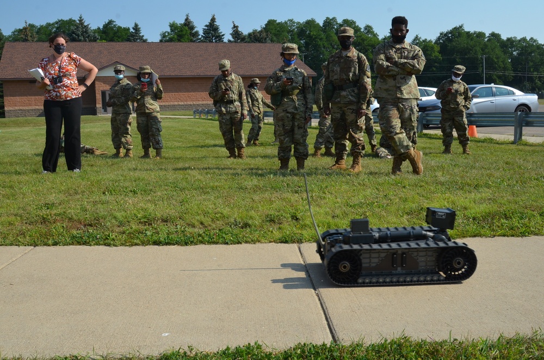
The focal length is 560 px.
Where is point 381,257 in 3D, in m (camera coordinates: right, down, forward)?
(0.77, 0.55, 3.95)

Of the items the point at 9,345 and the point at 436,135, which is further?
the point at 436,135

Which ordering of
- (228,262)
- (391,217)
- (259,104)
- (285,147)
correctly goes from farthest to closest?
(259,104), (285,147), (391,217), (228,262)

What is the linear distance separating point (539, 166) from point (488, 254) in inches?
203

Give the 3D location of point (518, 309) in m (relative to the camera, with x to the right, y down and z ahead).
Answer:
(1.56, 0.82, 3.53)

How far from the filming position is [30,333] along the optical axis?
3289 millimetres

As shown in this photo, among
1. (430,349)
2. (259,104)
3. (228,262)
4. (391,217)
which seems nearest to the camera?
(430,349)

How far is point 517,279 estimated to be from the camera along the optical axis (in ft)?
13.4

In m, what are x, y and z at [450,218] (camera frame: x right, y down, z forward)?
(1.32, 0.28, 4.14)

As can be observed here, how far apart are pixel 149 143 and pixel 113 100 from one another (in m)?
1.35

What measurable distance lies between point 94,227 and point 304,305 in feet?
9.59

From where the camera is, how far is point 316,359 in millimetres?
2885

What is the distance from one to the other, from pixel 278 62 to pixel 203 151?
47.8m

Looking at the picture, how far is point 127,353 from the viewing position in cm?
300

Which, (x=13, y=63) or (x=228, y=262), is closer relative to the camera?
(x=228, y=262)

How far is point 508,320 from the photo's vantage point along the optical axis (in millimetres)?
3359

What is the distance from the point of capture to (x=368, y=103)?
11.4m

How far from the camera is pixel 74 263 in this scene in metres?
4.68

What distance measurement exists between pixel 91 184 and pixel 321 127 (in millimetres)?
6021

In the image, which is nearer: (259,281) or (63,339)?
(63,339)

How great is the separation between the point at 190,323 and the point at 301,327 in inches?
26.5

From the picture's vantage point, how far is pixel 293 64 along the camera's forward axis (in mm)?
9258

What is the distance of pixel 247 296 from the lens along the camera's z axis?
3.84 m
